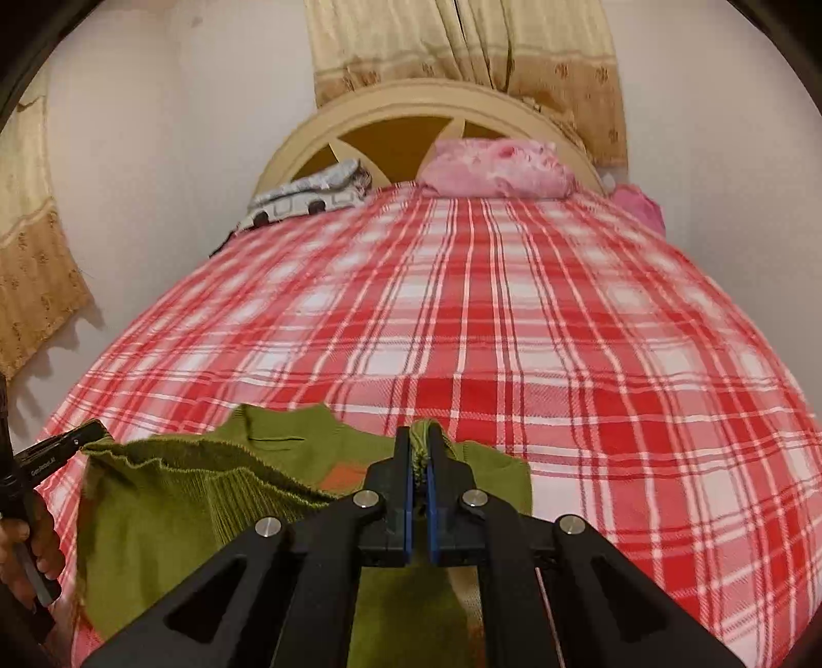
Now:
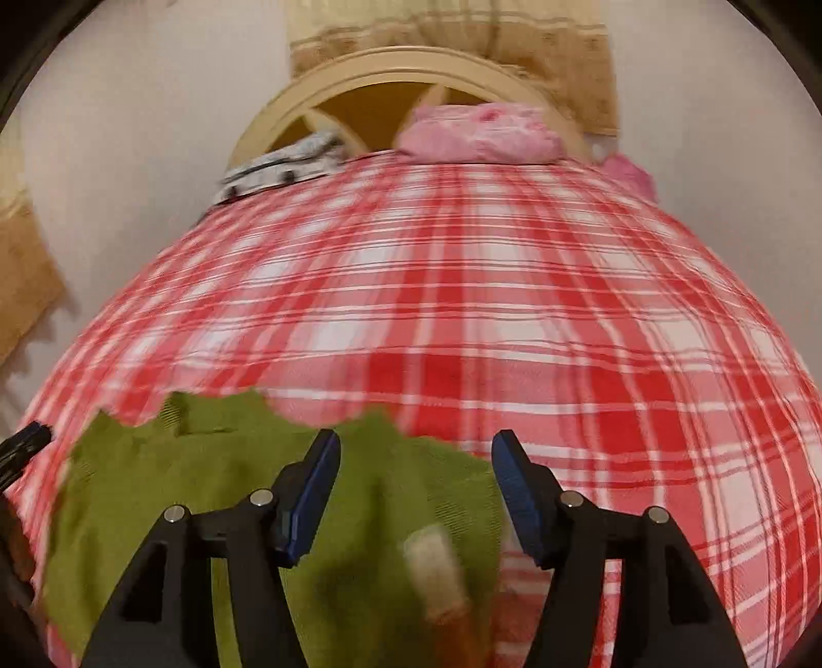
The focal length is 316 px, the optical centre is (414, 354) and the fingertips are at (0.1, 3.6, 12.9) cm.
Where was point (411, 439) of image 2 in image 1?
[460, 443]
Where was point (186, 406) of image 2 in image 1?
[250, 418]
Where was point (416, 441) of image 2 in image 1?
[466, 444]
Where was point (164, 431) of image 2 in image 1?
[235, 439]
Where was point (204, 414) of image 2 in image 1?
[269, 426]
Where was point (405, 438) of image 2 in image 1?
[455, 443]
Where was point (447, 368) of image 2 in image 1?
[482, 390]
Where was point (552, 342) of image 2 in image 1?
[564, 370]
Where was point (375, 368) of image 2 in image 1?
[422, 389]
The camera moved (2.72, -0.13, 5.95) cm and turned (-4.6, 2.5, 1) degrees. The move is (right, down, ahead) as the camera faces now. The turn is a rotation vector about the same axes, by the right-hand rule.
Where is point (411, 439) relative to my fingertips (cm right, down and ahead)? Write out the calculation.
Same point in image 1: (460, 443)
Lens distortion: small
Corrected for the turn = (460, 443) rotated by (4.6, -2.5, -1) degrees = (447, 415)
Shift in x = 447 - 411 = 36 px
Pixels from centre = 447 - 414 = 33 px
Depth = (focal length · move right - pixels from centre · move ahead) / shift = (316 · 2.72 - 33 · 5.95) / 36 = (859.52 - 196.35) / 36 = 663.17 / 36 = 18.4 cm
Right of the camera ≈ -0.2 cm
Down from the camera ≈ 5.1 cm
Offset = (right, down, depth) - fingertips = (-0.2, 5.1, 18.4) - (0.1, 3.6, 12.9) = (-0.3, 1.5, 5.5) cm
If I closed now, would that point be between the fingertips? no
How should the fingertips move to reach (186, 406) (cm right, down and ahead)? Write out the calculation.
Same point in image 1: (250, 418)
Lens distortion: too large to triangulate
Estimated depth ≈ 22.1 cm
Right of the camera ≈ -20.0 cm
Down from the camera ≈ 4.6 cm
Offset = (right, down, depth) - fingertips = (-20.0, 4.6, 22.1) - (0.1, 3.6, 12.9) = (-20.1, 1.0, 9.2) cm
If I closed now, would that point be between the fingertips? no
